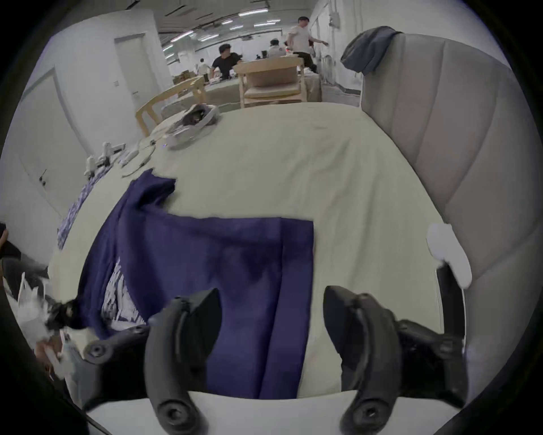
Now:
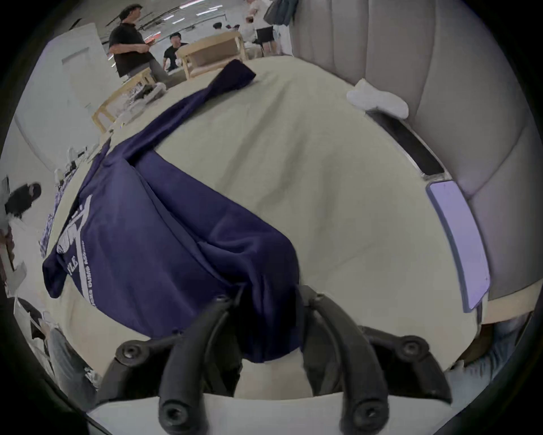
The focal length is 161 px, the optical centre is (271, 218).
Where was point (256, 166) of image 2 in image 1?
hidden
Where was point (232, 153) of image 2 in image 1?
hidden
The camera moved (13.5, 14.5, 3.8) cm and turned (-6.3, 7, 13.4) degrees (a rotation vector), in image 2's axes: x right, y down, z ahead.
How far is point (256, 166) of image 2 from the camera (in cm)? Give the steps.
In image 1: hidden, so can't triangulate
Estimated depth ≈ 17.1 cm
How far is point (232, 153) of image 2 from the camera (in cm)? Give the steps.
In image 1: hidden, so can't triangulate
Estimated depth ≈ 18.7 cm
